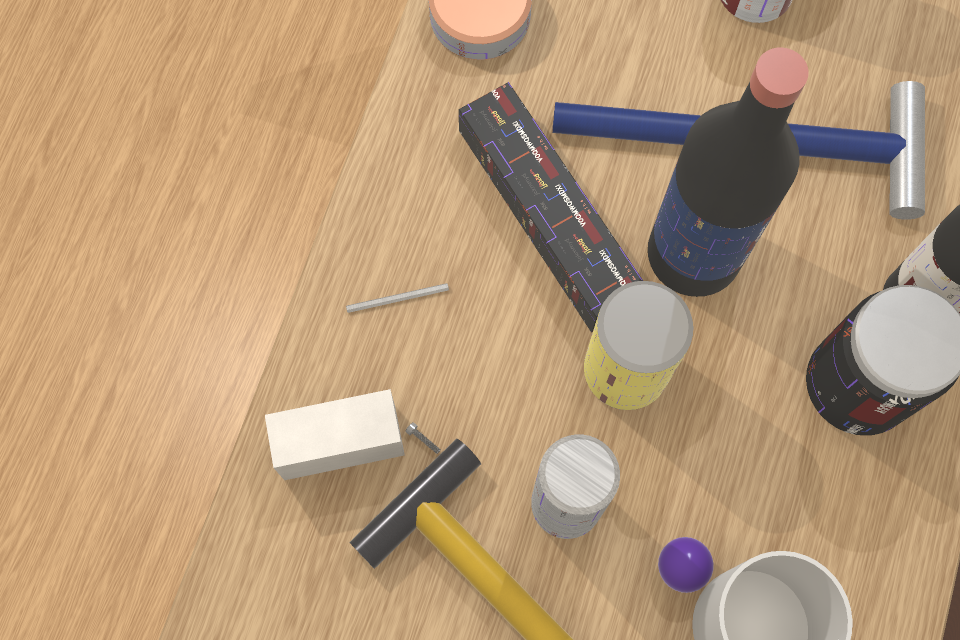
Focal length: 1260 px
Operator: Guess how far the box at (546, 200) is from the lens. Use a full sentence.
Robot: The estimated depth of the box at (546, 200) from the camera is 97.5 cm.
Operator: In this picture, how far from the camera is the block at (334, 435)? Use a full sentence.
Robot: Relative to the camera, the block at (334, 435) sits at a depth of 90.9 cm.
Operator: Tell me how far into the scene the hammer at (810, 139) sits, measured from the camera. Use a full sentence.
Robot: The hammer at (810, 139) has a depth from the camera of 100.8 cm.
